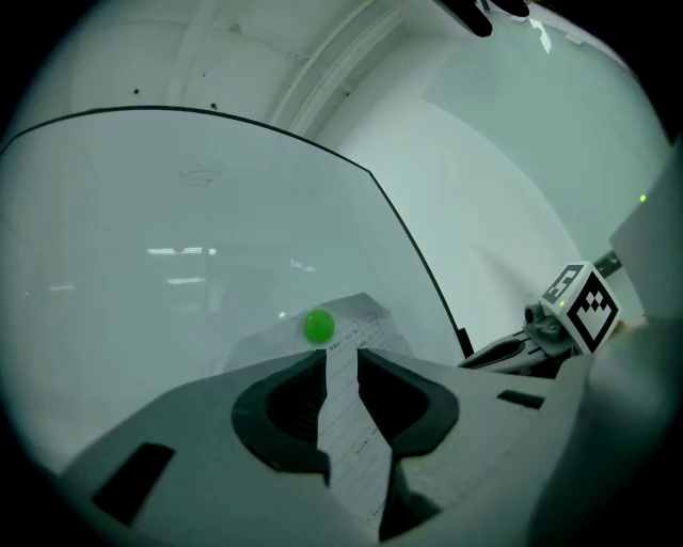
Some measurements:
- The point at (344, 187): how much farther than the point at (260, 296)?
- Estimated 202 millimetres.
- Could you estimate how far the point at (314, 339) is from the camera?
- About 138 millimetres from the camera.
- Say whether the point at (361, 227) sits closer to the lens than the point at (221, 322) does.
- no
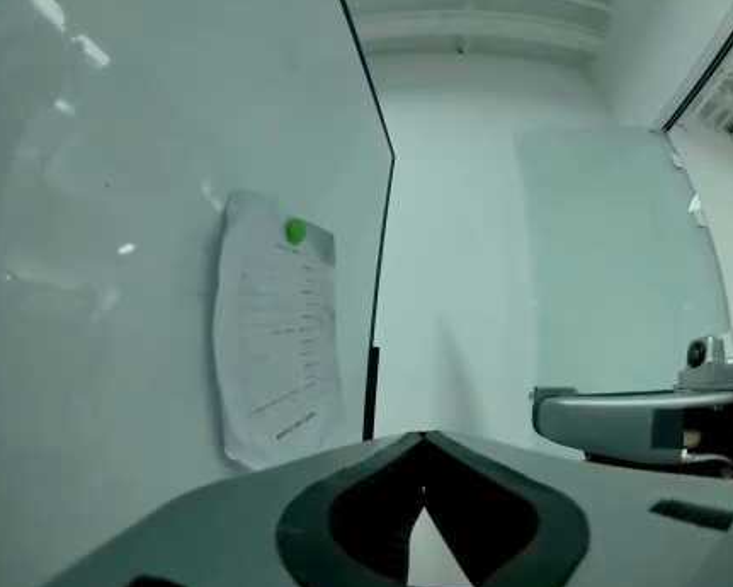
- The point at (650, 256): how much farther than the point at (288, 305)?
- Estimated 383 millimetres.
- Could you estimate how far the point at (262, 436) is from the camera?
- About 246 millimetres from the camera.
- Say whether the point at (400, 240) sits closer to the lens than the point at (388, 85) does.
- yes
